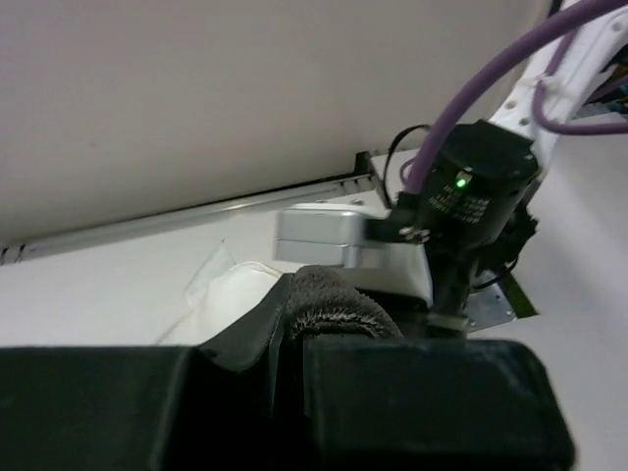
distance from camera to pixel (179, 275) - 66.3 cm
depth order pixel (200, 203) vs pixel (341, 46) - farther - Pixel (200, 203)
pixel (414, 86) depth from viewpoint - 68.5 cm
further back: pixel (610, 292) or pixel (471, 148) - Pixel (610, 292)
